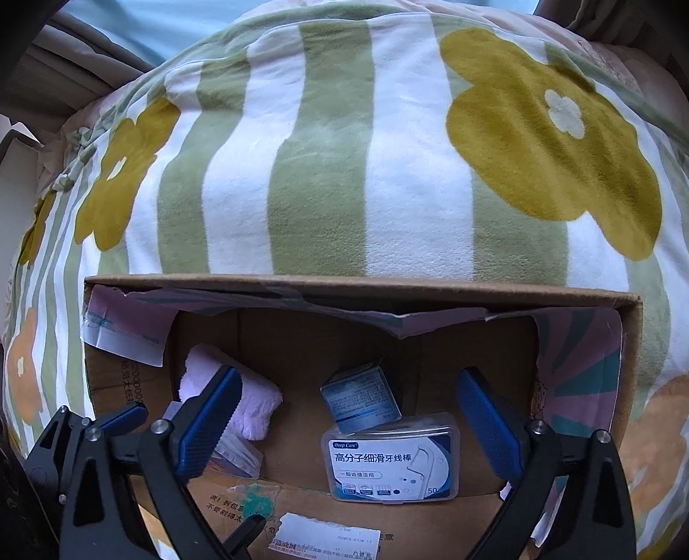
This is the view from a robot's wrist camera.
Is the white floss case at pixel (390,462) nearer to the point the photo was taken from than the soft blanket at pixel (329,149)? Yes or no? Yes
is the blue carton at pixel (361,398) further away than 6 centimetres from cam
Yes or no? Yes
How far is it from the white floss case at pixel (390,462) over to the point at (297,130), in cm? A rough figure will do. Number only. 26
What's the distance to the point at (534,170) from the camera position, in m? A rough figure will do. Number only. 0.15
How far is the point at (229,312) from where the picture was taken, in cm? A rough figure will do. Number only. 19
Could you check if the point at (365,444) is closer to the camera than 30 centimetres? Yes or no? Yes
